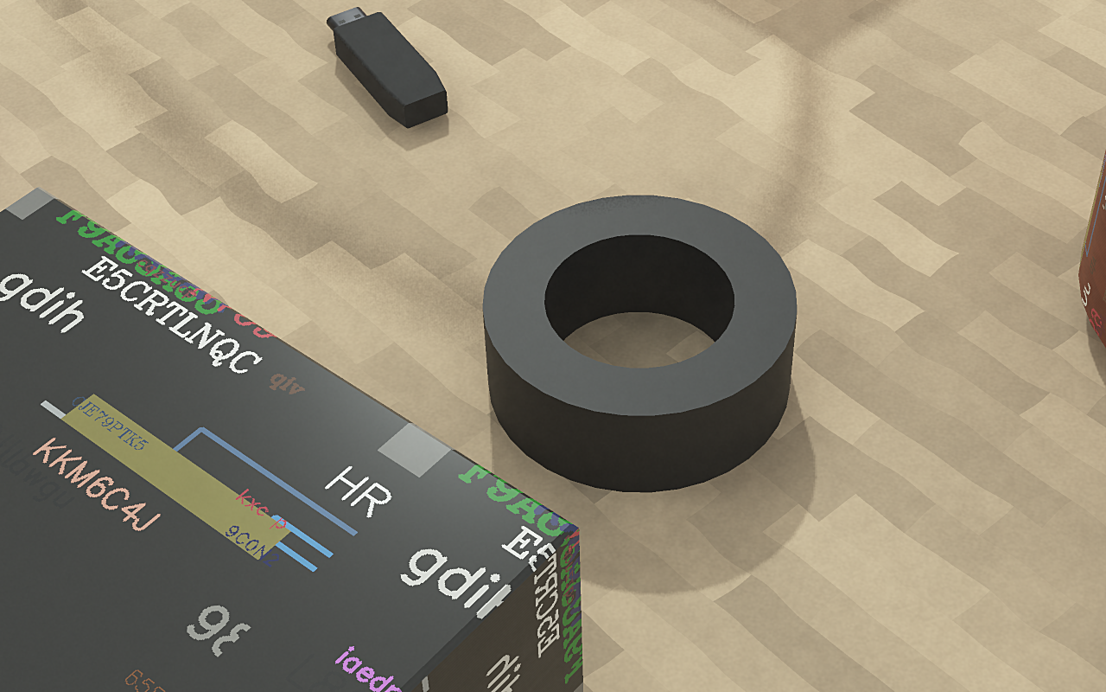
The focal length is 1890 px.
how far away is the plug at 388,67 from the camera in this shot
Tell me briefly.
The plug at 388,67 appears at a camera distance of 382 mm.
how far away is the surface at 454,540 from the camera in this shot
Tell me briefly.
The surface at 454,540 appears at a camera distance of 225 mm.
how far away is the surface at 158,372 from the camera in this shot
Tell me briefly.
The surface at 158,372 appears at a camera distance of 246 mm.
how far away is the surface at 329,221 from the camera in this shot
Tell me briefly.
The surface at 329,221 appears at a camera distance of 361 mm.
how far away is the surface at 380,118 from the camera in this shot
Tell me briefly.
The surface at 380,118 appears at a camera distance of 382 mm.
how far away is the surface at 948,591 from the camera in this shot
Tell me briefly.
The surface at 948,591 appears at a camera distance of 297 mm.
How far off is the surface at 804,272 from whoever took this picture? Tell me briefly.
The surface at 804,272 sits 348 mm from the camera.
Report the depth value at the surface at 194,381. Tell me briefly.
Measured from the camera, the surface at 194,381 is 244 mm away.
